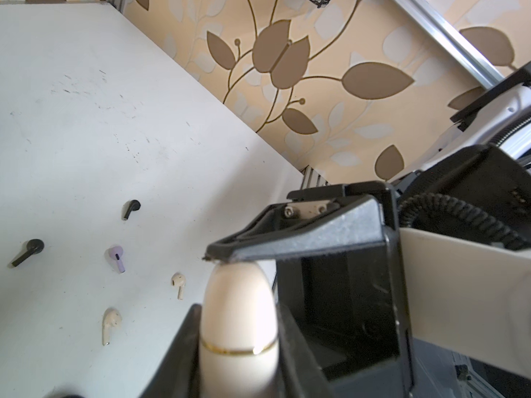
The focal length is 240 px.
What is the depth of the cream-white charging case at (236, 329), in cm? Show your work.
Real size ≈ 2.2 cm
Edges: (199, 329), (278, 329)
Size in pixels = 278 − 199 = 79 px
Depth = focal length × real size ÷ size in pixels = 240 × 2.2 ÷ 79 = 6.7 cm
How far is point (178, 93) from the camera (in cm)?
60.3
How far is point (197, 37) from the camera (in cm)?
69.5
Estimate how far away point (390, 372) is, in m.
0.105
